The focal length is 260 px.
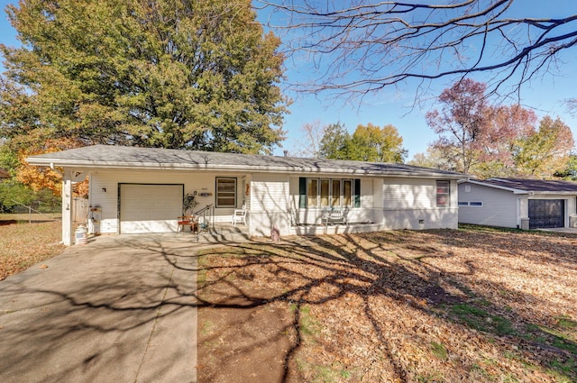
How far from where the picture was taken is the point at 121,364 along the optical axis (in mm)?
2725

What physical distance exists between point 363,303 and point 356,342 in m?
1.22

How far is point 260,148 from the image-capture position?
18031 mm

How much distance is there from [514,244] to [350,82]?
388 inches

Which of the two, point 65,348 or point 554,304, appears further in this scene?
point 554,304

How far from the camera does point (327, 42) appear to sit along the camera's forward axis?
3.96 meters

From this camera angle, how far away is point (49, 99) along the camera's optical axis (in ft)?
43.1

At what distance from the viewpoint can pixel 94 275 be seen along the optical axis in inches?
215

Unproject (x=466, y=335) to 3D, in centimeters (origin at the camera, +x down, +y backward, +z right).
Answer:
(190, -345, 235)

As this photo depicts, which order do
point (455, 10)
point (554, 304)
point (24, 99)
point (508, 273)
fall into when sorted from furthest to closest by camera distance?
point (24, 99)
point (508, 273)
point (554, 304)
point (455, 10)

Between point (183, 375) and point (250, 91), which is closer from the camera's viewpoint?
point (183, 375)

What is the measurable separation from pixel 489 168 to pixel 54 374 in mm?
32698

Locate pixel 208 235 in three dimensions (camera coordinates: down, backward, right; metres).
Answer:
(1.64, -9.69, -2.96)

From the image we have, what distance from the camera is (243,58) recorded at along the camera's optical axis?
17766 millimetres

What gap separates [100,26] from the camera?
45.5 feet

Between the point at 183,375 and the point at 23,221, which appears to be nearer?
the point at 183,375

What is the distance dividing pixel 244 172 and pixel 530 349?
28.8 feet

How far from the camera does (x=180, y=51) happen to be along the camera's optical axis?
1639 centimetres

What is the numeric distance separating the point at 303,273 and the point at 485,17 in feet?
17.8

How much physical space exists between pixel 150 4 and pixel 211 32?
16.1 ft

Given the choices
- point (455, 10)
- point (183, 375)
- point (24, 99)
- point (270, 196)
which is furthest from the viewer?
point (24, 99)

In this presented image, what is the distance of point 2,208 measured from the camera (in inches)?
780

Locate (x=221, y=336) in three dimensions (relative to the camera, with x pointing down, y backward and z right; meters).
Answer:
(1.83, -3.30, -0.85)
